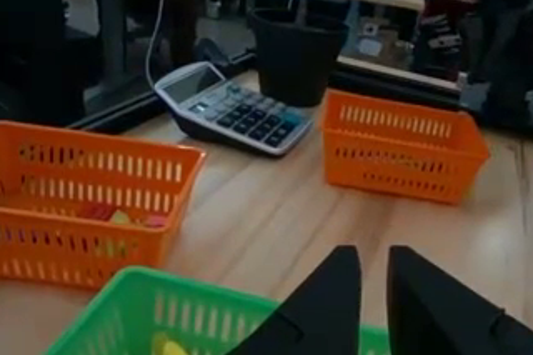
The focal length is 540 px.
From the hand's current position, the orange bin at pixel (19, 185) is to the left.
The axial distance from the jaws to the orange bin at pixel (19, 185) is 27 cm.
